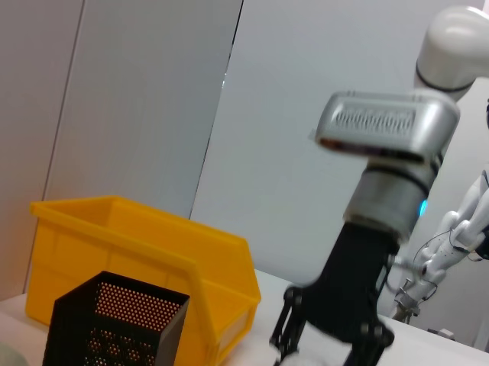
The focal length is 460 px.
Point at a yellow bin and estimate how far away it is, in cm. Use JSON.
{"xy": [87, 236], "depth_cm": 44.0}
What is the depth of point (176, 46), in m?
0.686
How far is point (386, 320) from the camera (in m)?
0.751
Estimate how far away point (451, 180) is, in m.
2.326
